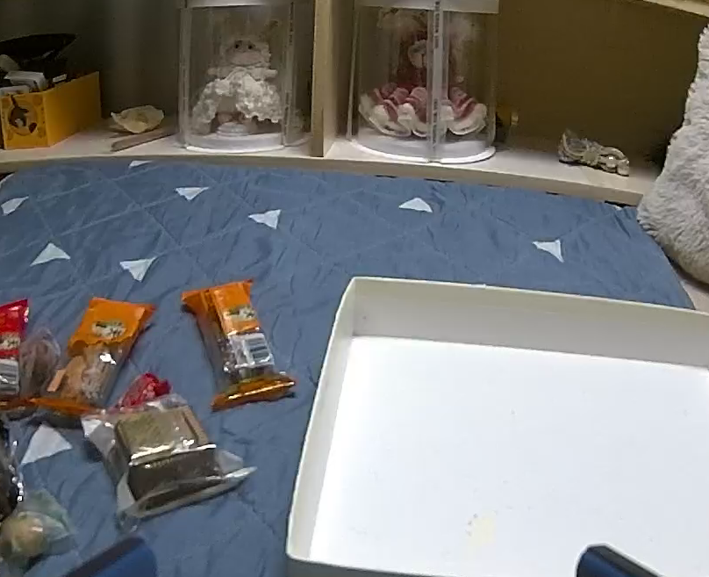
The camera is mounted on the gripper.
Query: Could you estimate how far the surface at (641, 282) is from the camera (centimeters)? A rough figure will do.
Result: ~61 cm
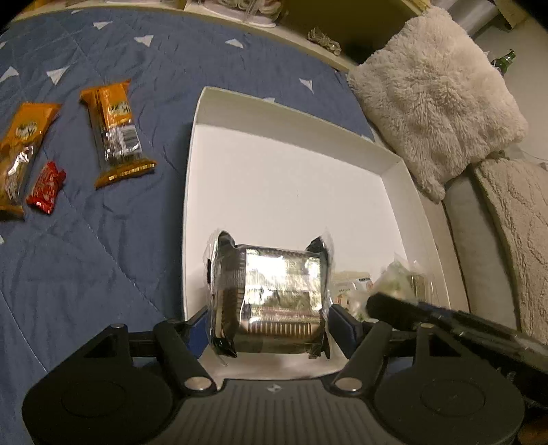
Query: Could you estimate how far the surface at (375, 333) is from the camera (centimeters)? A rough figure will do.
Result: ~9 cm
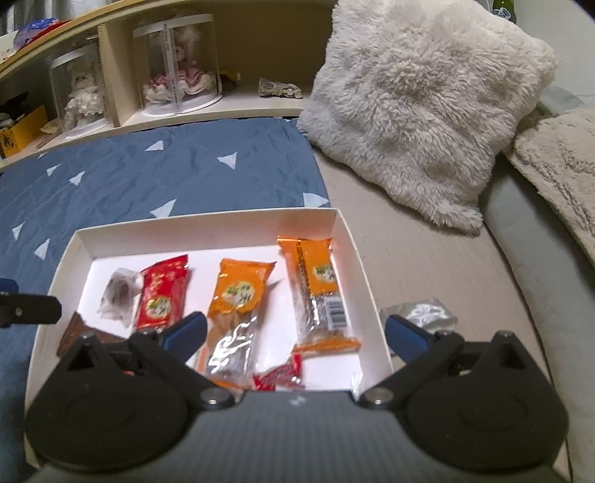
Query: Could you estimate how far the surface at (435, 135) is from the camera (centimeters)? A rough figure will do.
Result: ~31 cm
